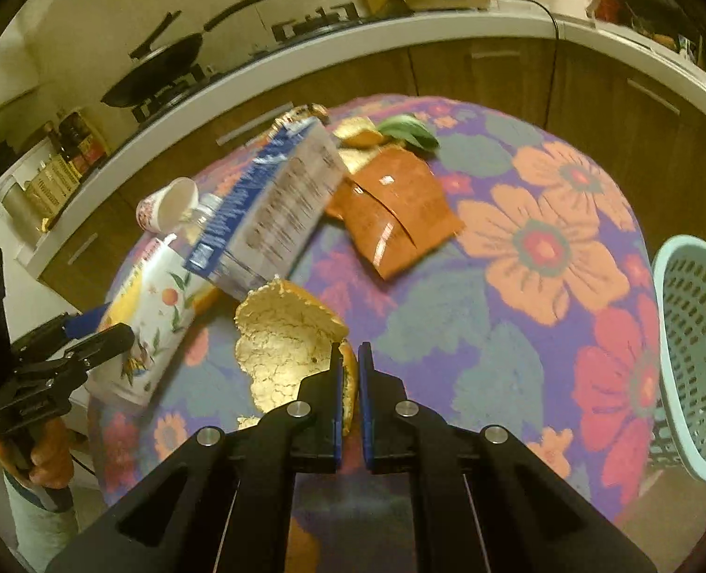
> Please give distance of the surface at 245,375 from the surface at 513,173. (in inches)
9.7 in
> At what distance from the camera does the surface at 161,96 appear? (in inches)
19.6 in
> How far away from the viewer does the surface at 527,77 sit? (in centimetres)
43.8 cm
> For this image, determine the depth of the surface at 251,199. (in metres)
0.162 m
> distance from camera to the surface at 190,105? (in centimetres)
33.9 cm
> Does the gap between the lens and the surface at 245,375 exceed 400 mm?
no
